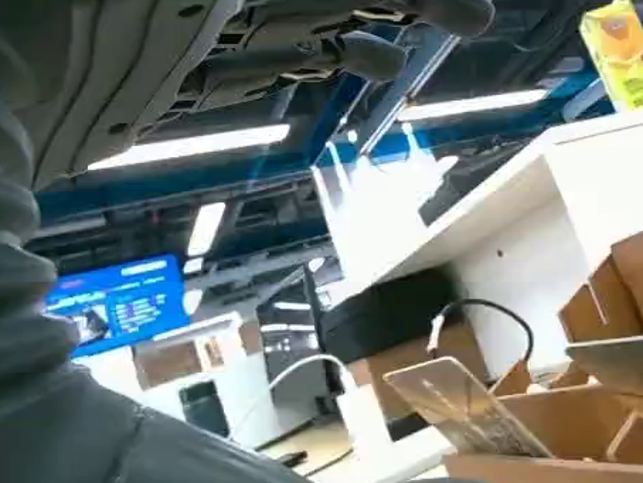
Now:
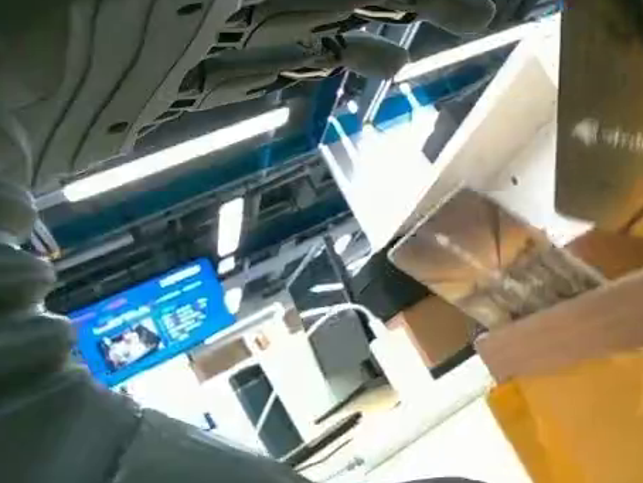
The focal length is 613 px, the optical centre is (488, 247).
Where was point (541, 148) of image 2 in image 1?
[534, 228]
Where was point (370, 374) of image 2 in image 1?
[320, 410]
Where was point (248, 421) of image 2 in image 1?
hidden
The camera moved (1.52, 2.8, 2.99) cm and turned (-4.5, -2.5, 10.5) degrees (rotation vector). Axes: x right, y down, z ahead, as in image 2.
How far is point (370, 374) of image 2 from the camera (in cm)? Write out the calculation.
Same point in image 1: (320, 410)
Lens distortion: small
With the camera's turn undone = (320, 410) rotated by (4.5, 2.5, -10.5) degrees = (378, 383)
Disparity in y = 383 - 374 = 9 px, too small to triangulate
Depth by eye: about 143.9 cm
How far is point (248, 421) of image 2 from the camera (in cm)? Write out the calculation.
Same point in image 1: hidden, so can't triangulate
Depth by eye: about 117.0 cm
